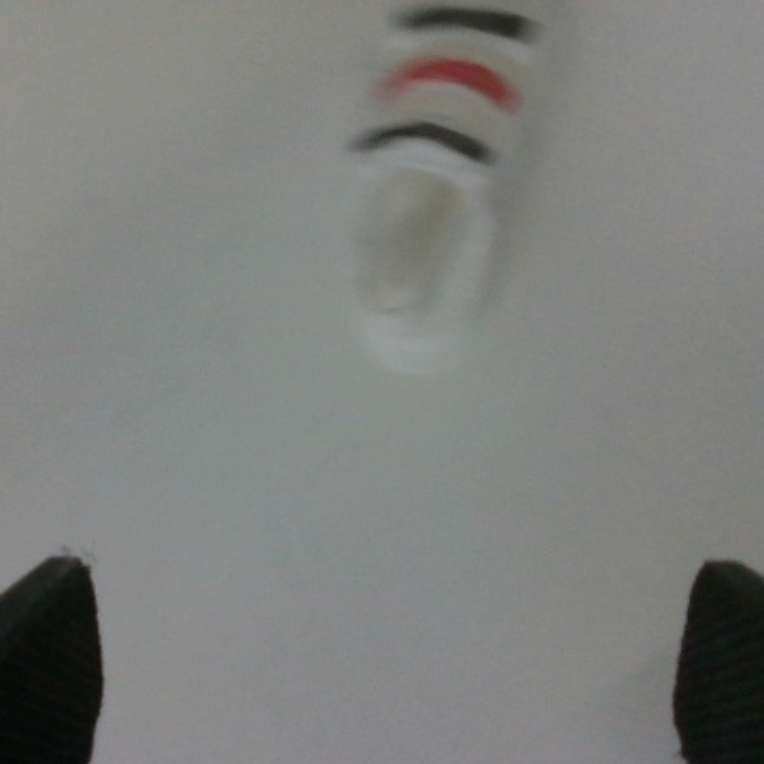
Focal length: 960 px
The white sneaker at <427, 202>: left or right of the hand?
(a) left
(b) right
b
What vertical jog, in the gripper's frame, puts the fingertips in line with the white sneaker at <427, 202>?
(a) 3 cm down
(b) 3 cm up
b
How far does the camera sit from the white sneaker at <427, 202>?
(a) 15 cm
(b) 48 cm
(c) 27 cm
c
